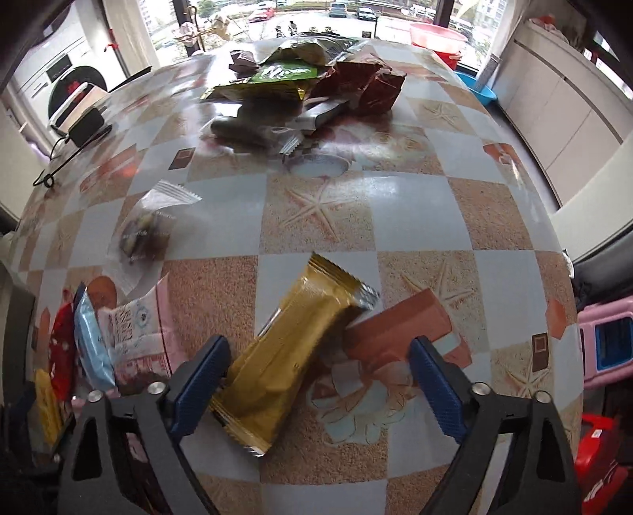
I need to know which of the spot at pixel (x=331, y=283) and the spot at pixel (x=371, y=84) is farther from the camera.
The spot at pixel (x=371, y=84).

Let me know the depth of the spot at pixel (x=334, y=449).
97 mm.

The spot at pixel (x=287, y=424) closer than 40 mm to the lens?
No.

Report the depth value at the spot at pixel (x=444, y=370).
78 mm.

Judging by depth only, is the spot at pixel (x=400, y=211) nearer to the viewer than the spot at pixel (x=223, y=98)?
Yes.

